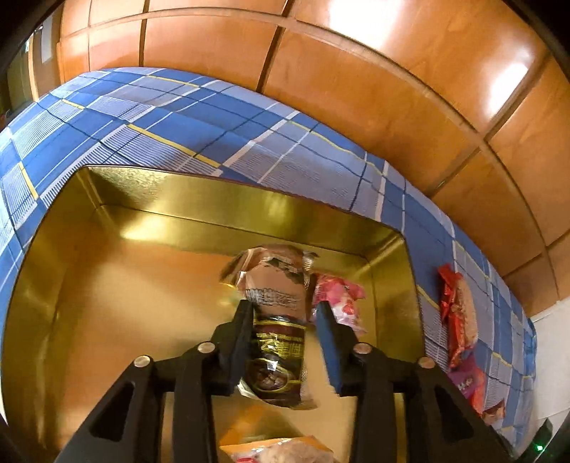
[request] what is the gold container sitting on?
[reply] a blue cloth
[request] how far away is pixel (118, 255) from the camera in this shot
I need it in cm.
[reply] 13.7
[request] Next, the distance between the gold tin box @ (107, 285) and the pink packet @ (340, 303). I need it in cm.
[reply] 17.1
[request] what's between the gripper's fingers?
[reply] a brown wrapped candy
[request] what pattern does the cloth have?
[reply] plaid checks
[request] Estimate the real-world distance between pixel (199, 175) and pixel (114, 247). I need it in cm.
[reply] 9.4
